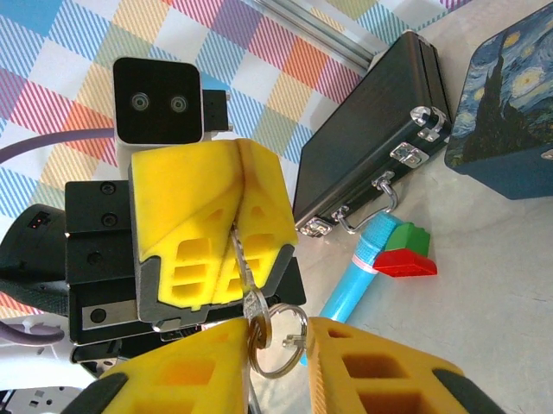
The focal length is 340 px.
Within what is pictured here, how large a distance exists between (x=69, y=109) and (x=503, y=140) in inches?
28.40

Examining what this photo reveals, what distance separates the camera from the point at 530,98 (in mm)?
234

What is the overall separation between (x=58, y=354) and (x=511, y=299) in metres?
0.359

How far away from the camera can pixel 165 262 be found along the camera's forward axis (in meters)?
0.097

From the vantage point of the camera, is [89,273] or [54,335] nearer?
[89,273]

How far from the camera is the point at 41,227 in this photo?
0.197 metres

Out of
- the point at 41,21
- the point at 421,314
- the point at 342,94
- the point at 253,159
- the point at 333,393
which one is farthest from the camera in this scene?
the point at 342,94

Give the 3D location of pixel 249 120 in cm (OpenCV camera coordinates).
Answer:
(-5.2, -19.8, 76.3)

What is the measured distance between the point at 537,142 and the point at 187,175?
0.767ft

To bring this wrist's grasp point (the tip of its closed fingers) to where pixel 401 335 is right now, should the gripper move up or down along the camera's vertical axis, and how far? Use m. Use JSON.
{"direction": "down", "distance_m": 0.097}

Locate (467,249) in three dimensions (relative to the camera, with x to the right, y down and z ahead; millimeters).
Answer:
(186, 40, 322)

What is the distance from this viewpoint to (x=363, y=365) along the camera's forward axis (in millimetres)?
72

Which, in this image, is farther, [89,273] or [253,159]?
[89,273]

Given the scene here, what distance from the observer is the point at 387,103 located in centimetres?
44.3

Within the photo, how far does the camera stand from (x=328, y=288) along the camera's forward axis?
0.518 meters

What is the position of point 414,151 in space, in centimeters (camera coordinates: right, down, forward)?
(17.0, -6.8, 40.4)

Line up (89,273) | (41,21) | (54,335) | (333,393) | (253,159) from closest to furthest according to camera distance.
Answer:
1. (333,393)
2. (253,159)
3. (89,273)
4. (54,335)
5. (41,21)

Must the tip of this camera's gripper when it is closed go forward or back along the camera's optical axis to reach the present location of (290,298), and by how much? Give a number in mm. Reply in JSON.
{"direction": "forward", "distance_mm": 76}

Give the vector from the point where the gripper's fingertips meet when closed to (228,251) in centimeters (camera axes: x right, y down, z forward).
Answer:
(-1.5, -2.2, 1.0)

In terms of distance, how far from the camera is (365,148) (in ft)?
1.473

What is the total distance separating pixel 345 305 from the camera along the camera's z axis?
1.390 feet

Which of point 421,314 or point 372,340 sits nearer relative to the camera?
point 372,340

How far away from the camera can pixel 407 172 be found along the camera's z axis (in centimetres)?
44.1

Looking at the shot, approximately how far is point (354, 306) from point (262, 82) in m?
0.540

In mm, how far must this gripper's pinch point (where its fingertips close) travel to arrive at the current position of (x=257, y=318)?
9

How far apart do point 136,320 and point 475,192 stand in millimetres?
334

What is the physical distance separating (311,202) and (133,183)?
1.491 ft
